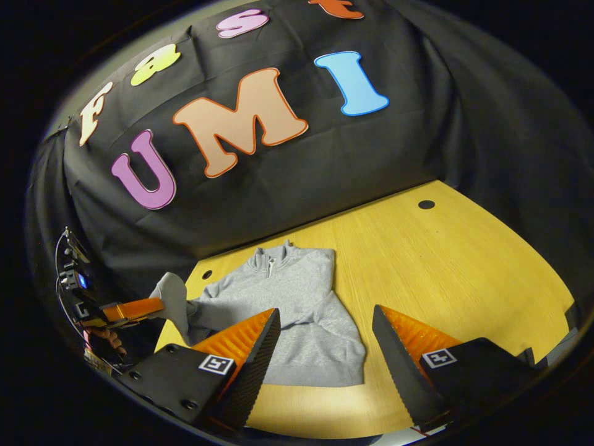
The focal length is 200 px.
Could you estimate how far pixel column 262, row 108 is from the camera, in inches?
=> 21.0 in
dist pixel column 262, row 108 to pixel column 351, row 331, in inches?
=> 28.0 in
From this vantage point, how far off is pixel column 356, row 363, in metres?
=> 0.233 m
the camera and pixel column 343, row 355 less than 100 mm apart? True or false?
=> false
